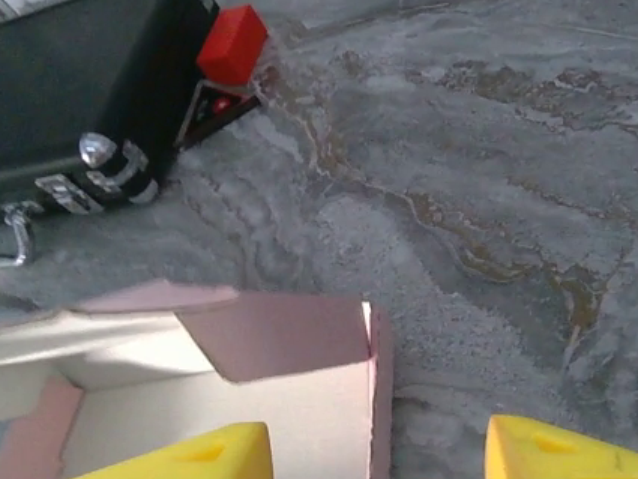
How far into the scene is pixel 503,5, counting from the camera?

378 mm.

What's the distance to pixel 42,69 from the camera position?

466 mm.

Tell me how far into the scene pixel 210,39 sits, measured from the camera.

456 mm.

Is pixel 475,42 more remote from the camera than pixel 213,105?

No.

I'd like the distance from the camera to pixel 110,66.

419 mm.

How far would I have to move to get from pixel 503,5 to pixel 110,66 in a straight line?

274 mm.

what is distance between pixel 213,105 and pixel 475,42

196 mm.

